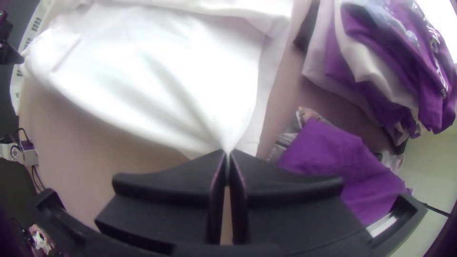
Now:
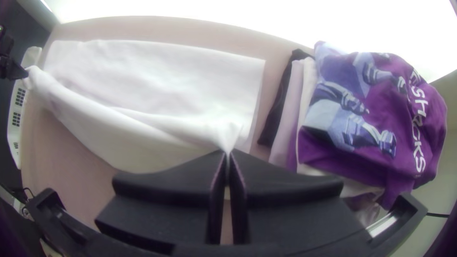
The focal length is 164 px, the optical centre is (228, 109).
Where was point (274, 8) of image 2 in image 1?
out of view
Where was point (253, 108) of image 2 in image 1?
[289, 14]
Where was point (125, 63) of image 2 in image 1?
out of view
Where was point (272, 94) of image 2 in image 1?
[305, 9]
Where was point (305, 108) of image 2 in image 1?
[342, 3]
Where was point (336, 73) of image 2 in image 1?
out of view
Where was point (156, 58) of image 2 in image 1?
out of view
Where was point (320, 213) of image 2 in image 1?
on the gripper
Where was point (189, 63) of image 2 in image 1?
out of view
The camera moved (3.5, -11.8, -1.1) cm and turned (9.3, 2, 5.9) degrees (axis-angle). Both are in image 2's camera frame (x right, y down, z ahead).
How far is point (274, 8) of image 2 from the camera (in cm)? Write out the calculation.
Same point in image 1: out of view, so can't triangulate
Depth by eye ≈ 31.1 cm
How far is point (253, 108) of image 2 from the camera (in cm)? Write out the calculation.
Same point in image 1: (289, 14)
Lens distortion: too large to triangulate
Depth by eye ≈ 24.6 cm
